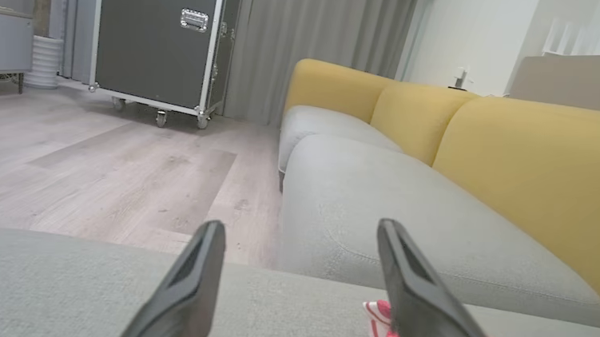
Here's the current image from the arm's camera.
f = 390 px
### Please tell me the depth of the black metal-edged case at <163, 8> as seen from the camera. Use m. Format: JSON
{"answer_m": 2.39}

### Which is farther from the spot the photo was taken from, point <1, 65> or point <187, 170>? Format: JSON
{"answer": "point <1, 65>"}

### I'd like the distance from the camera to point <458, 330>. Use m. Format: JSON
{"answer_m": 0.07}

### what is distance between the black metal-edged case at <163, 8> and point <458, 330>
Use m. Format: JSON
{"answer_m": 2.66}

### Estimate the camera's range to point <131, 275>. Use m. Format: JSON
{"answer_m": 0.35}

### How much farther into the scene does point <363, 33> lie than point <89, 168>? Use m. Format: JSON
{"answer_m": 2.03}

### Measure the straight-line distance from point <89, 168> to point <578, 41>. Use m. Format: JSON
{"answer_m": 2.18}

